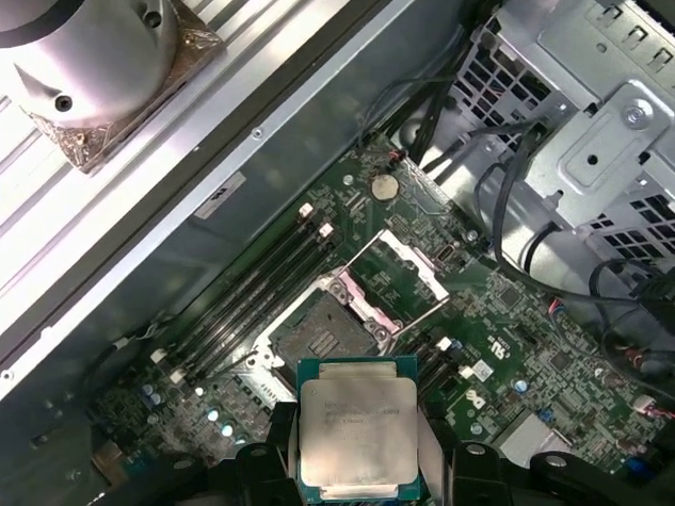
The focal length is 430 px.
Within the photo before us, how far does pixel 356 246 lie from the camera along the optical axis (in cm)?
31.6

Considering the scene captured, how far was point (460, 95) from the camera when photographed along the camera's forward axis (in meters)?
0.32

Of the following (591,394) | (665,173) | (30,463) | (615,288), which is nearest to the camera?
(30,463)

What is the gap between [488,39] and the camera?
253 mm

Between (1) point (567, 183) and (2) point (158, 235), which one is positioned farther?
(1) point (567, 183)

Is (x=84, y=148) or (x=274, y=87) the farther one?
(x=84, y=148)

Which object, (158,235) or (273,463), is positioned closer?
(273,463)

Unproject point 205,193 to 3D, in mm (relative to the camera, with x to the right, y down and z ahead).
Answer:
(-53, -24, 169)

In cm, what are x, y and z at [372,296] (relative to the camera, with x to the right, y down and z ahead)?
(2.6, 3.2, 31.2)

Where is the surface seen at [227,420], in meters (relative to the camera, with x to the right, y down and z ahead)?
(-0.080, 0.122, 0.304)

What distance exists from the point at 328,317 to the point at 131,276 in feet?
0.53

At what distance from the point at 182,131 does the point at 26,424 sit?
9.27 inches

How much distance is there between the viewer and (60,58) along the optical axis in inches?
10.78

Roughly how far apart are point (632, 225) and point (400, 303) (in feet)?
0.54

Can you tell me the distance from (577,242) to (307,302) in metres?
0.21

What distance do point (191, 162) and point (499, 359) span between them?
0.25m

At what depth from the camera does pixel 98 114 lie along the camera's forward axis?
32.7 cm

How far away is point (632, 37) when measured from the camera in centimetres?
24.1

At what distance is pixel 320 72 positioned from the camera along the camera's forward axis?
17.2 centimetres

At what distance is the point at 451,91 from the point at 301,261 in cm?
17.6

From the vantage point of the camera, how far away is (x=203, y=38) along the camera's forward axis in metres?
0.34

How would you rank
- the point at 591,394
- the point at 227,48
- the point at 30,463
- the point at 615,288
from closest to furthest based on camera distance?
the point at 30,463
the point at 591,394
the point at 615,288
the point at 227,48

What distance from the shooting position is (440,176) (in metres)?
0.33
